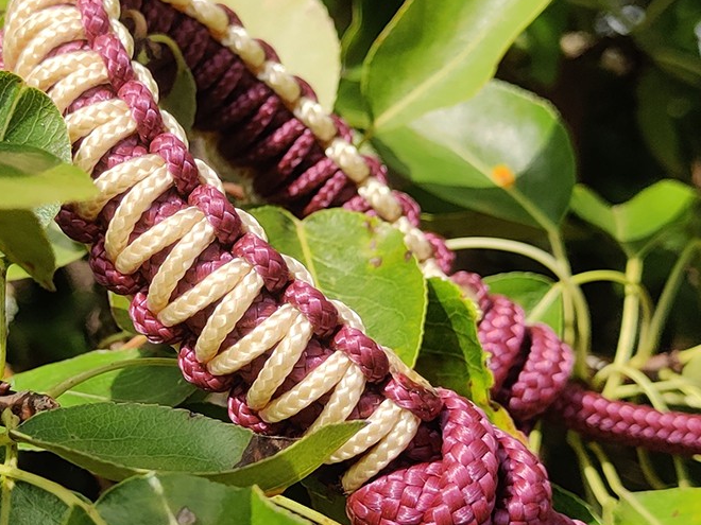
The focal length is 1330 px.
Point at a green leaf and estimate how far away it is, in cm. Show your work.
Pixel: (176, 444)
Endpoints: (20, 429), (342, 444)
Span in the image = sqrt((342 - 20)^2 + (444 - 429)^2) = 322 px
Real span ≈ 3.5 cm
Distance from the camera = focal length * real span / span in the image = 1330 * 3.5 / 322 = 14.5 cm
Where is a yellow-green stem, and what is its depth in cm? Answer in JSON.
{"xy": [0, 321], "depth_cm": 15.9}
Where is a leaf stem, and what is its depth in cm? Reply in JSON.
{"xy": [3, 474], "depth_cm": 14.7}
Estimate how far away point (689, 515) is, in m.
0.19
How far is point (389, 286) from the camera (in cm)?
17.0
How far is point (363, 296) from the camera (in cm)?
17.2
